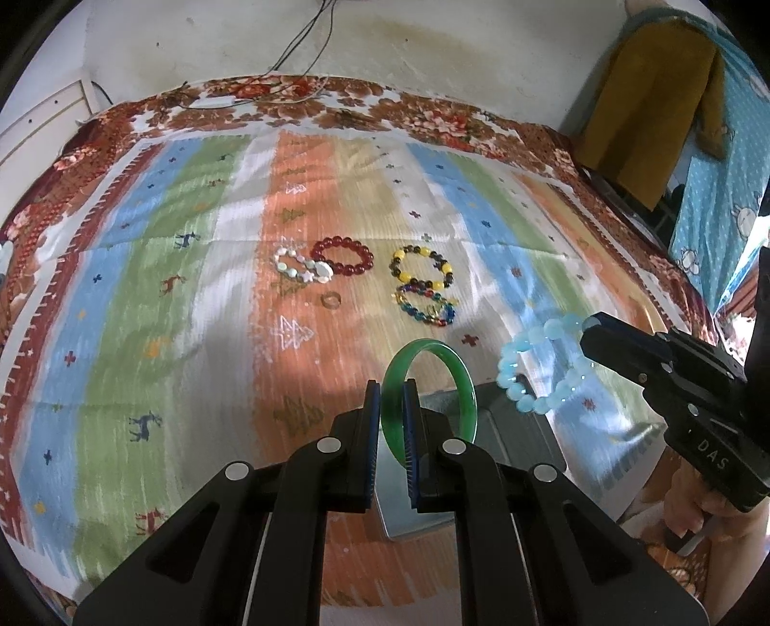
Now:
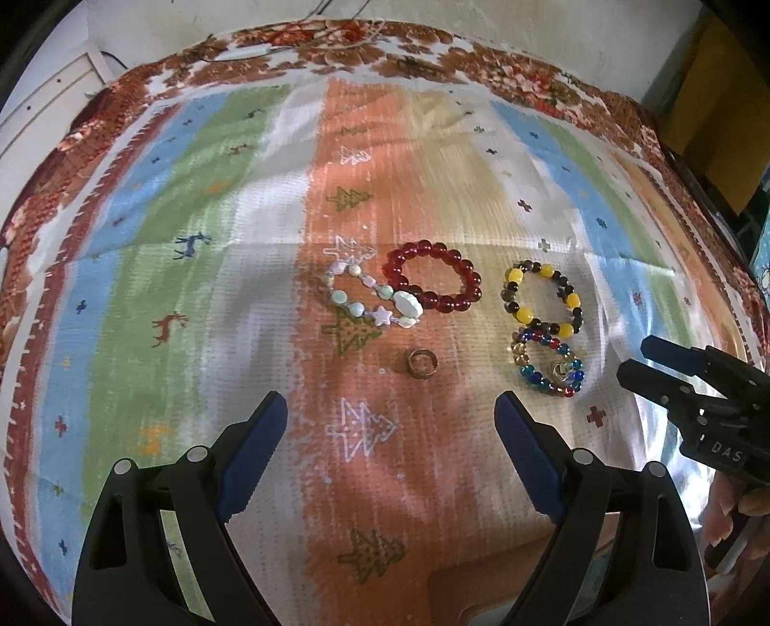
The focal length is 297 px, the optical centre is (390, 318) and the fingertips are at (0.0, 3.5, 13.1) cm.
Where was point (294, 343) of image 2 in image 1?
[254, 290]
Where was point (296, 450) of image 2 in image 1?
[252, 342]
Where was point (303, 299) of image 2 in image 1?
[260, 268]
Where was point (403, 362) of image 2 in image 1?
[320, 300]
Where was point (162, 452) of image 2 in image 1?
[160, 354]
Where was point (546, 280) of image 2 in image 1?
[425, 257]
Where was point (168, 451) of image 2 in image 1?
[165, 353]
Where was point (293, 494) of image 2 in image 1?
[247, 369]
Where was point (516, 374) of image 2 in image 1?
[398, 310]
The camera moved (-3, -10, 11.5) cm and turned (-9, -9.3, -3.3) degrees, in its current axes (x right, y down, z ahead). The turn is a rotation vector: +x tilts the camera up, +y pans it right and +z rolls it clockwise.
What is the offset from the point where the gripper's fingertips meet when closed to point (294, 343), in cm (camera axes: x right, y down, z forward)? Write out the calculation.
Same point in image 1: (254, 290)
Lens distortion: small
Corrected for the turn = (254, 290) rotated by (9, 9.3, 3.3) degrees = (309, 239)
Parallax in y = 239 - 343 = -104 px
Pixels from centre = 239 - 318 = -79 px
Depth = (focal length * move down - pixels from centre * move ahead) / parallax = (297 * (-10) - (-79) * 11.5) / (-104) = (-2970 - (-908.5)) / (-104) = -2061.5 / (-104) = 19.8 cm
Right of the camera: about -6.6 cm
Down from the camera: about 1.8 cm
From the fingertips = (right, down, depth) - fingertips = (-6.6, 1.8, 19.8) - (0.0, 3.5, 13.1) = (-6.6, -1.7, 6.7) cm
Between the fingers? no
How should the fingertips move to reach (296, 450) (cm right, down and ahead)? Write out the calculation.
Same point in image 1: (252, 342)
Lens distortion: too large to triangulate
Estimated depth: about 15.5 cm
Right of the camera: about -5.5 cm
Down from the camera: about 7.8 cm
From the fingertips = (right, down, depth) - fingertips = (-5.5, 7.8, 15.5) - (0.0, 3.5, 13.1) = (-5.5, 4.3, 2.4) cm
Between the fingers? no
